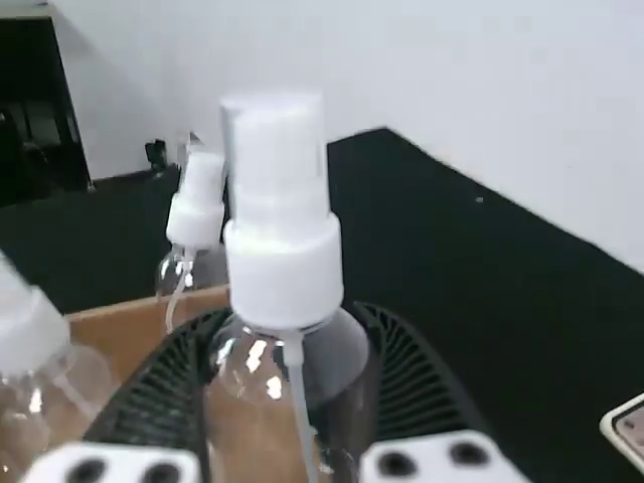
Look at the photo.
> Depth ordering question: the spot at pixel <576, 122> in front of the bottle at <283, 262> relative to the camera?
no
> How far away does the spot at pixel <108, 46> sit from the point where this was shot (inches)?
approximately 54.9 inches
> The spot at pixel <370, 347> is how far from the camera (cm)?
approximately 11.0 centimetres
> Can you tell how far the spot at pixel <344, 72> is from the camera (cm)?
approximately 62.7 centimetres
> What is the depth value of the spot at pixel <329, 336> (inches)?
approximately 4.0 inches
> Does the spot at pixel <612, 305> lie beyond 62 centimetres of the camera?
no
